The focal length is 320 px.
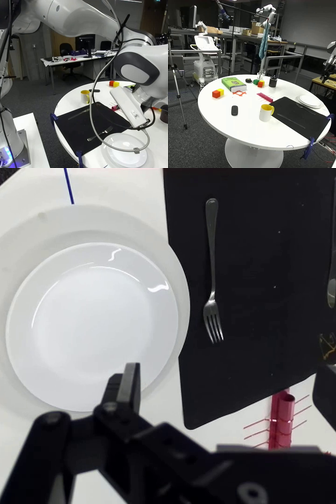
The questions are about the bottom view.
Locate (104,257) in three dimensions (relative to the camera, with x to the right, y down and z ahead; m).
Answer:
(-0.066, -0.082, 0.333)

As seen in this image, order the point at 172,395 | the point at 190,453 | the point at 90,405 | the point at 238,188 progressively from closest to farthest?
the point at 190,453 → the point at 90,405 → the point at 238,188 → the point at 172,395

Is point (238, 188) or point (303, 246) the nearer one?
point (238, 188)

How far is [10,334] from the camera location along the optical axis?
1.011ft

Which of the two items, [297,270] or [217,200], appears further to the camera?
[297,270]

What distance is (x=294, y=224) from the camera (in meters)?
0.467

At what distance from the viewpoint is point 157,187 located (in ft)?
1.157

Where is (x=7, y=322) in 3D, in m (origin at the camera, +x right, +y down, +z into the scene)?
(-0.152, -0.013, 0.302)

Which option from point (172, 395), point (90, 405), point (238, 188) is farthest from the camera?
point (172, 395)

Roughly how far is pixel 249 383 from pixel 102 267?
315mm

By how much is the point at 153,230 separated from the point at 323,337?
40.5 cm

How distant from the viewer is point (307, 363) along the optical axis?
1.940ft

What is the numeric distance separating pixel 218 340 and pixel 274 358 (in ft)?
0.439

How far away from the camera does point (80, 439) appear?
0.108m

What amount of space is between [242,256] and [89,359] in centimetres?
24.6

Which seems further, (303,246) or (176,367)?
(303,246)

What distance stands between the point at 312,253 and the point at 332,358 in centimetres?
23.4

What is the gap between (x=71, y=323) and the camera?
343mm

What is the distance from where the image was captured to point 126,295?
36.4cm

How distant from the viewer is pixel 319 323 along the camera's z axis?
571mm

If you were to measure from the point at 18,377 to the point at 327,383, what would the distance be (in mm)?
285

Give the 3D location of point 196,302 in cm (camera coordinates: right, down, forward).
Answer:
(3.8, -4.4, 42.4)

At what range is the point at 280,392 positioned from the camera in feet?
1.892
